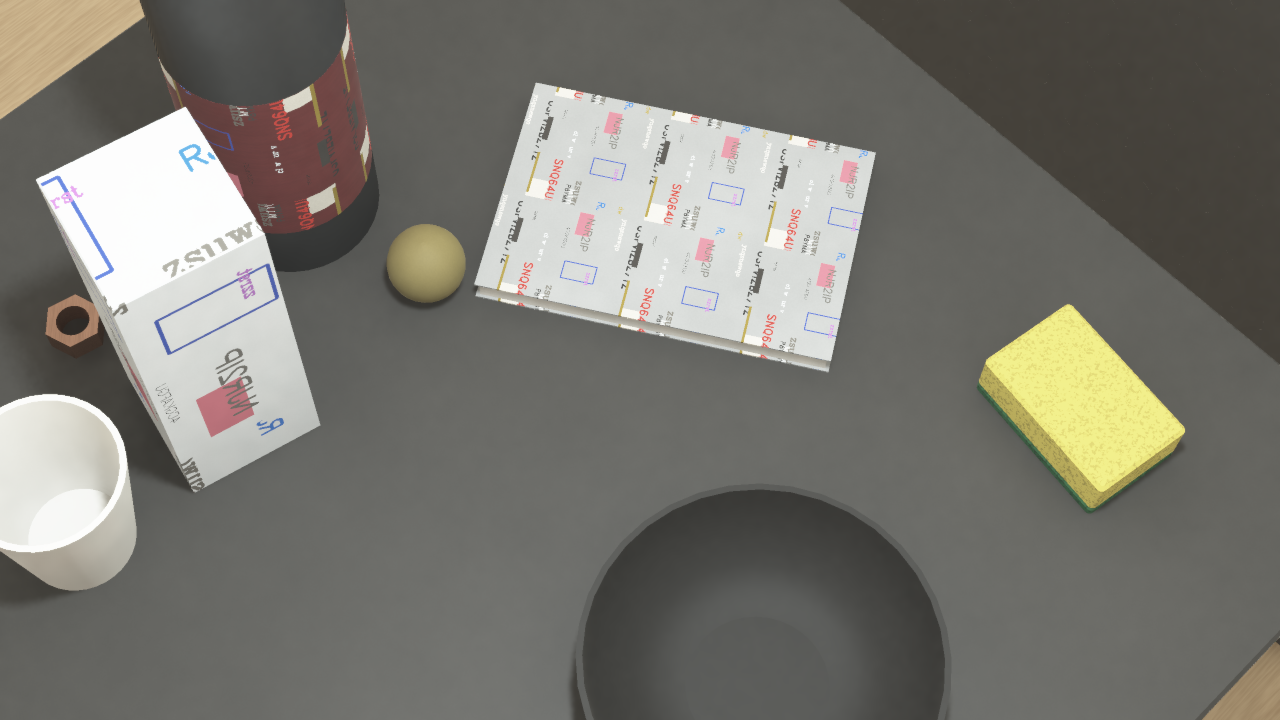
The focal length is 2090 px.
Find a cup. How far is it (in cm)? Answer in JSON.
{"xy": [64, 492], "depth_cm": 101.7}
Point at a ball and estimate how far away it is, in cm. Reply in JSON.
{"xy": [426, 263], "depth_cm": 103.8}
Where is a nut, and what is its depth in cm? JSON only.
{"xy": [68, 314], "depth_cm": 105.7}
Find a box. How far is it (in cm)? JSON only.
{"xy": [185, 295], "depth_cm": 87.1}
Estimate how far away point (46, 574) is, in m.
0.97
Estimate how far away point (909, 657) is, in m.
0.97
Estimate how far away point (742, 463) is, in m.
1.03
